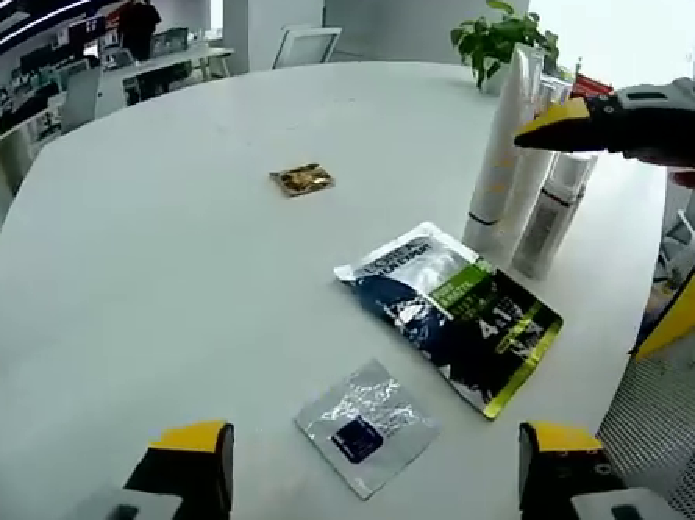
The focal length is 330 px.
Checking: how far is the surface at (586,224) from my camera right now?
About 353 mm

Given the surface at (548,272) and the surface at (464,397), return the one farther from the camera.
The surface at (548,272)

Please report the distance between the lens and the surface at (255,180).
About 379 mm

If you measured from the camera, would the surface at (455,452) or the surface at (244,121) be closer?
The surface at (455,452)

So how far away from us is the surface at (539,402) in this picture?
About 182 mm

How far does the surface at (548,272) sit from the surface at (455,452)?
About 204 mm

